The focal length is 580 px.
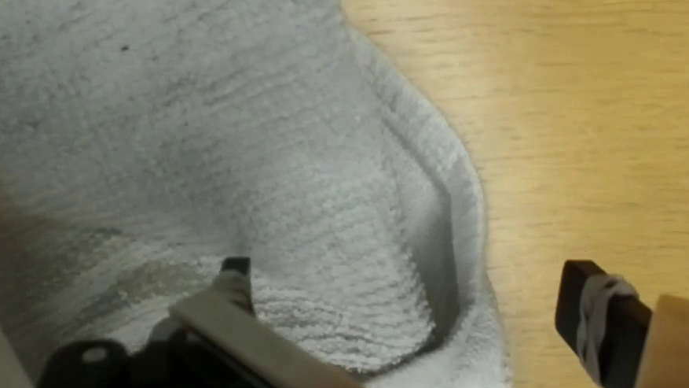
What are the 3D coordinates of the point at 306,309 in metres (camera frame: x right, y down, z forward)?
(-0.012, 0.037, 0.185)

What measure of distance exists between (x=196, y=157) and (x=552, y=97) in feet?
0.402

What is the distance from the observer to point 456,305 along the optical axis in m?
0.198

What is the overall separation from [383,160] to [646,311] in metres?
0.078

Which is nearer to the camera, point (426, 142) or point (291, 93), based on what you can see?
point (291, 93)

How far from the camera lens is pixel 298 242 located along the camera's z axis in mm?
175

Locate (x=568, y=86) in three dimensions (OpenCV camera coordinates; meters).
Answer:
(0.076, -0.037, 0.205)

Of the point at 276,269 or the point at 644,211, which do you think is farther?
the point at 644,211

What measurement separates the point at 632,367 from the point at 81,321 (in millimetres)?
155

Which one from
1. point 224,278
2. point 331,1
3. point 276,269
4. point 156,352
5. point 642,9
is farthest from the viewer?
point 642,9

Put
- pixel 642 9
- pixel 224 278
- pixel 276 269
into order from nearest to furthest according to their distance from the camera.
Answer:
pixel 224 278
pixel 276 269
pixel 642 9

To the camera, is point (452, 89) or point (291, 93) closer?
point (291, 93)

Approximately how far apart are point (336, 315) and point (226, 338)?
0.271 feet

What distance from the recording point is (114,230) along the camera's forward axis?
0.175 m

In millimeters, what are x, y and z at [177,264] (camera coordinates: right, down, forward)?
(-54, 23, 182)

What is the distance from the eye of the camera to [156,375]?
4.13 inches

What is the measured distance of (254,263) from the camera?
179mm

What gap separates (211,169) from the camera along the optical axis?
0.169 meters

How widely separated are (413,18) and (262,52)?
0.196ft

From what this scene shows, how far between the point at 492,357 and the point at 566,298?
0.159 ft

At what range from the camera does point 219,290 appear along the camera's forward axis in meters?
0.131

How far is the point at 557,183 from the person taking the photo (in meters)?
0.209

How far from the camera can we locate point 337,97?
164mm
